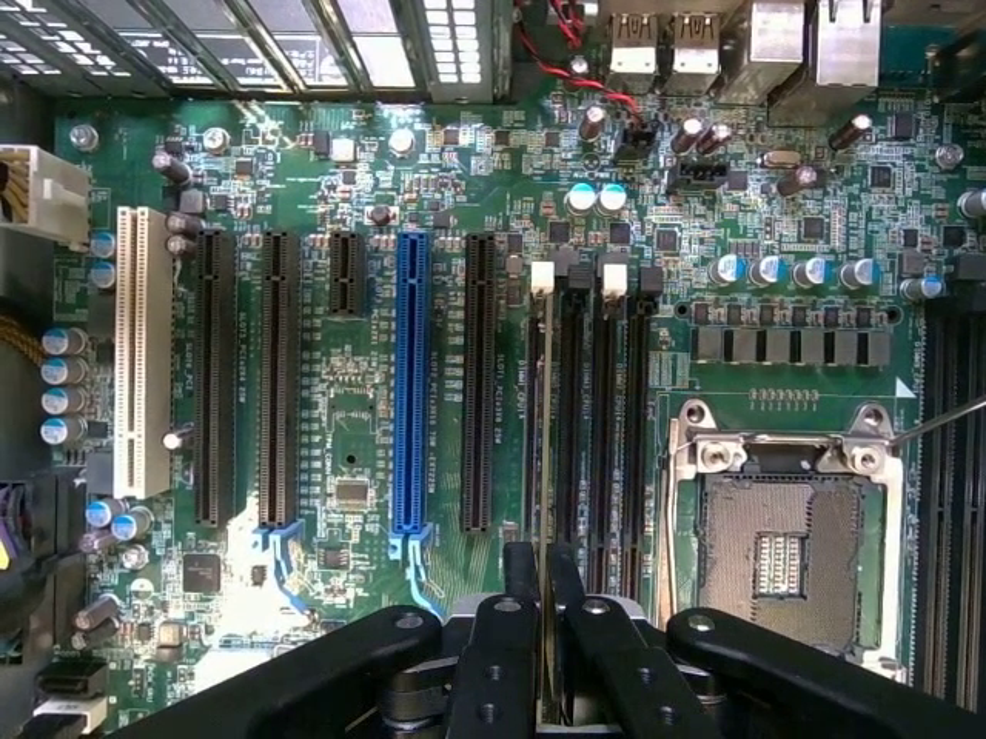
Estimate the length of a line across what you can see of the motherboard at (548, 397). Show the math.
Physical size: about 27.1 cm
Edges: (64, 414), (922, 385)
Apparent size = sqrt((922 - 64)^2 + (414 - 385)^2) = 858 px
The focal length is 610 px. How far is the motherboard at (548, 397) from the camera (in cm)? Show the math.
Distance = focal length * physical size / apparent size = 610 * 27.1 / 858 = 19.3 cm
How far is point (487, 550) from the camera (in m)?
0.19
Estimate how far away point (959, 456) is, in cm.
18.9
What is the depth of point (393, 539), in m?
0.18
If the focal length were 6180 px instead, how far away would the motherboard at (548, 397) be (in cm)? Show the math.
Distance = focal length * physical size / apparent size = 6180 * 27.1 / 858 = 195.2 cm
